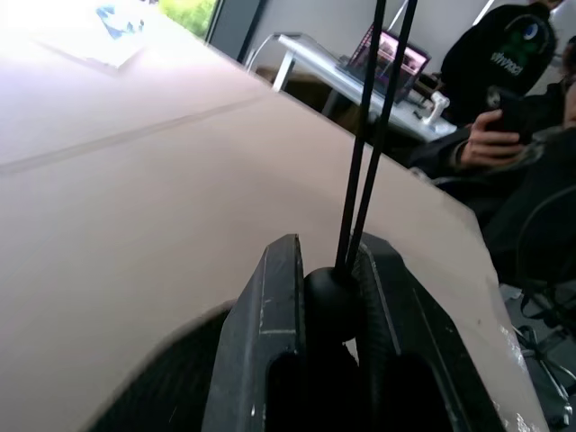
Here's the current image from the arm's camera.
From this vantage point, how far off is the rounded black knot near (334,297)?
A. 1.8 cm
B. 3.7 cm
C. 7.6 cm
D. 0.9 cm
C. 7.6 cm
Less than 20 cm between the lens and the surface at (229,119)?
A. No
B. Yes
A. No
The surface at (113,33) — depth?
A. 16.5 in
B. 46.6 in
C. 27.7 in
A. 16.5 in
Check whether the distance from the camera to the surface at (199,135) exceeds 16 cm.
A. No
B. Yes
B. Yes
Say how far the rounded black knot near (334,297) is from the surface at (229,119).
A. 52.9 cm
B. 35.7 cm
B. 35.7 cm
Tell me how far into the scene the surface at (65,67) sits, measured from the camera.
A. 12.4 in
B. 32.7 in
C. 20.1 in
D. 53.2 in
A. 12.4 in
